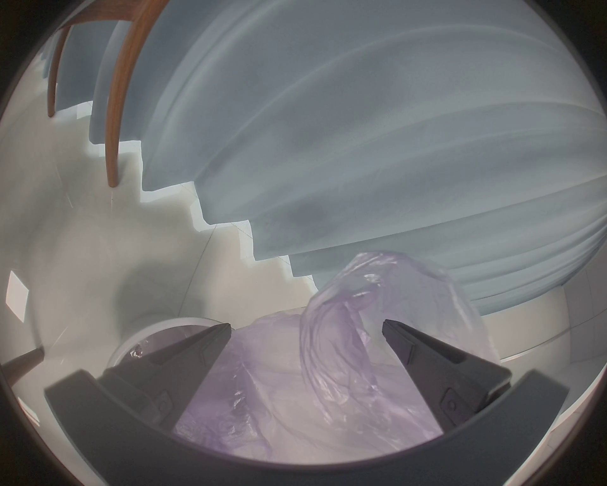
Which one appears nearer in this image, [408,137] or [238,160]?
[408,137]

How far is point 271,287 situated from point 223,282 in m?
0.198

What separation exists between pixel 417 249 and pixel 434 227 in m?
0.083

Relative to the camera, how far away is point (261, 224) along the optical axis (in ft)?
1.594

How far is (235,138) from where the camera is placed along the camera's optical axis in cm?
26.9

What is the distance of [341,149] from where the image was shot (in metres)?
0.206

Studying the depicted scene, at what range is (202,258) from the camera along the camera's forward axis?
0.413 meters

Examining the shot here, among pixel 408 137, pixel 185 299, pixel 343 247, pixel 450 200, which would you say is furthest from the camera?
pixel 343 247

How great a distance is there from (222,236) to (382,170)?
0.471 m

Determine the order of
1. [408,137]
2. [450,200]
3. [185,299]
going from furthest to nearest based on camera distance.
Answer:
[185,299]
[450,200]
[408,137]

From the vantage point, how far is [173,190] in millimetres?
363

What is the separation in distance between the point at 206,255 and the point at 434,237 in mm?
658

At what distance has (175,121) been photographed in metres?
0.159

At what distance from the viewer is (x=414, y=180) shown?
281 millimetres

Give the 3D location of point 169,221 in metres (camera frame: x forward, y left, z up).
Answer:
(0.348, 0.346, 0.056)

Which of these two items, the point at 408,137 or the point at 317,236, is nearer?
the point at 408,137

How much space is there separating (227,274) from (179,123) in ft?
1.338

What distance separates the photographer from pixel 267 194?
1.039ft

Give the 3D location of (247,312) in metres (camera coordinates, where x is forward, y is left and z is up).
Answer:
(0.496, 0.184, -0.224)

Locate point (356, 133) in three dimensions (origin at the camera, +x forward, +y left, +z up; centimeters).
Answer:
(18.6, -7.0, 14.5)

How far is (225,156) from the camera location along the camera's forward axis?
294 mm

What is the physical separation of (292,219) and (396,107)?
0.335 m
